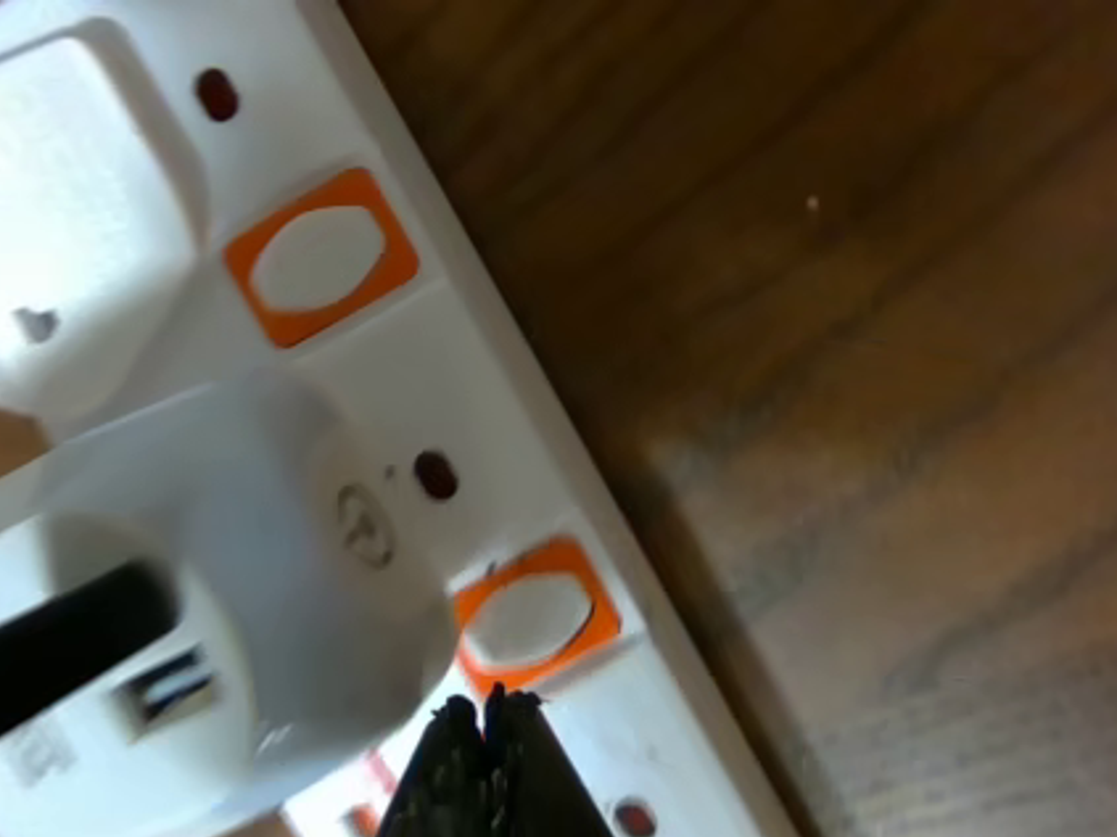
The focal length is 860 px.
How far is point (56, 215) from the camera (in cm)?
11.3
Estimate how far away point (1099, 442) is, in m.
0.11
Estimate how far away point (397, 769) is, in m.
0.13
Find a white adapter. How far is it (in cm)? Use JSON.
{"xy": [220, 489], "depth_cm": 8.6}
